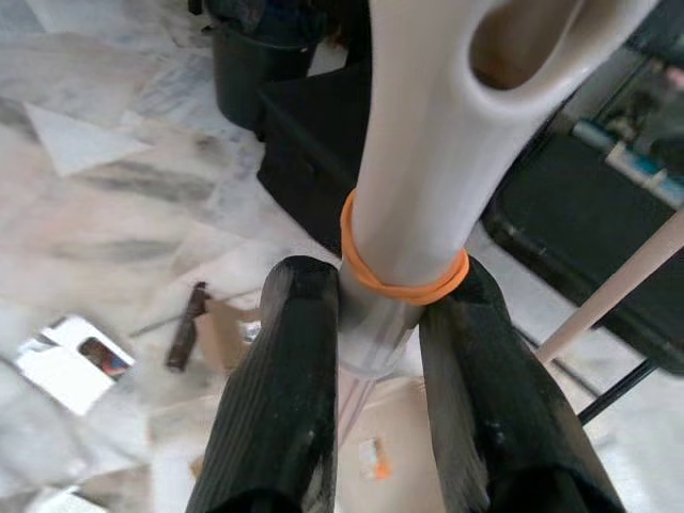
Operator: Depth check: which is nearer the camera, the surface at (45, 429) or the surface at (162, 165)?
Robot: That would be the surface at (45, 429).
Operator: Camera distance of the surface at (270, 90)? No need to be exact.
Robot: The depth is 88 cm.
Operator: Depth estimate for the surface at (264, 175), please. No need to be exact.
Robot: I'd estimate 105 cm.
Operator: Is the surface at (29, 118) less than 76 cm from the camera?
Robot: No
Operator: Which is closest to the camera between the surface at (41, 122) and the surface at (94, 470)?
Robot: The surface at (94, 470) is nearer the lens.
